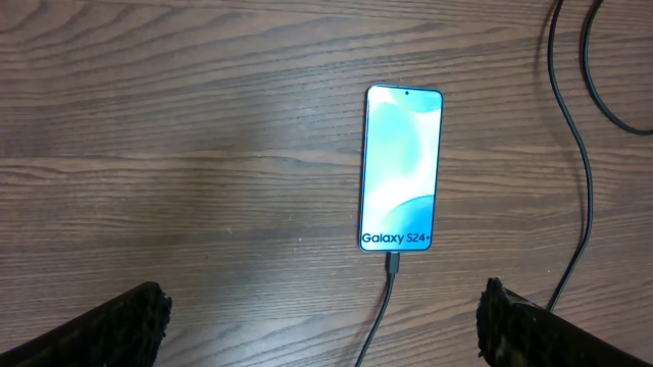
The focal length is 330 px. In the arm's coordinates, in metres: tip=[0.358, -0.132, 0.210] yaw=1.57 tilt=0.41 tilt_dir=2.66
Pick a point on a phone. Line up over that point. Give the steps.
Phone: pixel (404, 107)
Where the gripper would land: (279, 198)
Error right in the image ~ 0.116 m
Error up in the image ~ 0.086 m
Image right, in the arm's axes = (cos(yaw), sin(yaw)) = (cos(1.57), sin(1.57)) = (0.001, 1.000)
Image up, in the arm's axes = (-sin(yaw), cos(yaw)) = (-1.000, 0.001)
Move = error right * image right + error up * image up = 0.116 * (0.001, 1.000) + 0.086 * (-1.000, 0.001) = (-0.086, 0.116) m
Goal = tip + move = (0.358, -0.132) + (-0.086, 0.116) = (0.272, -0.016) m
Length of the move = sqrt((-0.086)**2 + 0.116**2) = 0.144 m
Lined up to begin with (within 0.02 m)? 0.144 >= 0.02, so no
